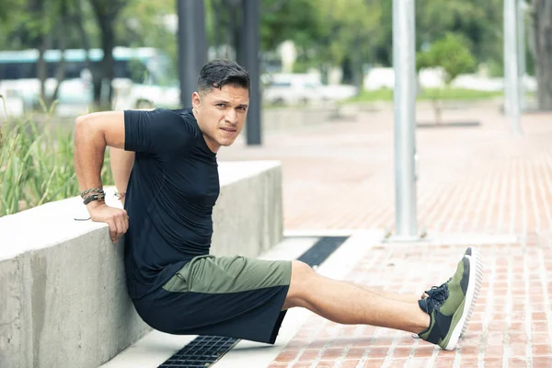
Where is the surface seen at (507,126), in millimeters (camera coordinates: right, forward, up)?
(6461, 31406, 1606)

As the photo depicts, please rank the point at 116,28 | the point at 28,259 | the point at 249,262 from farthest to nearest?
the point at 116,28, the point at 249,262, the point at 28,259

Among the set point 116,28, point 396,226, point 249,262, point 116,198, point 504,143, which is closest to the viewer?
point 249,262

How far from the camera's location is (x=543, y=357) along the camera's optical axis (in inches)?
202

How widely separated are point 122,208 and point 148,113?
2.72ft

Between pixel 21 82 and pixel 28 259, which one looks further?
pixel 21 82

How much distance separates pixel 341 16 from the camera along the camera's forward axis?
58.4 meters

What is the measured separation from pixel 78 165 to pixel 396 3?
464cm

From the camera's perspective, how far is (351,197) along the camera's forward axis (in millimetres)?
13406

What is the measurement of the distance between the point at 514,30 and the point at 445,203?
52.5ft

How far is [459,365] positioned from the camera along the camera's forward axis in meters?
5.04

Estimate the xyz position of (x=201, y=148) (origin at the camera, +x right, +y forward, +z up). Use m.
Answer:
(-0.35, 5.25, 0.17)

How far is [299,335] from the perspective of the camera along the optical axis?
5.90 m

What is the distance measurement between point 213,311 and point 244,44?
18.7 metres

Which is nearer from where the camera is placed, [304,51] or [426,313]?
[426,313]

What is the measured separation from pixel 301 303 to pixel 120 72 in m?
57.0

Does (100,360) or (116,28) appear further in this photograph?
(116,28)

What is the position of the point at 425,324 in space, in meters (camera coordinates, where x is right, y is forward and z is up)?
(0.70, 5.29, -0.66)

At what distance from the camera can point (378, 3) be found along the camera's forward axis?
204 ft

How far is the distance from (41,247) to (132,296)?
96 cm

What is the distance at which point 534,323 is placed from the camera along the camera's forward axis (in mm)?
5891

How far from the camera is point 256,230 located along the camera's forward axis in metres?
8.62

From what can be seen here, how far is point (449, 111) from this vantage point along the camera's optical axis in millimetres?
47594
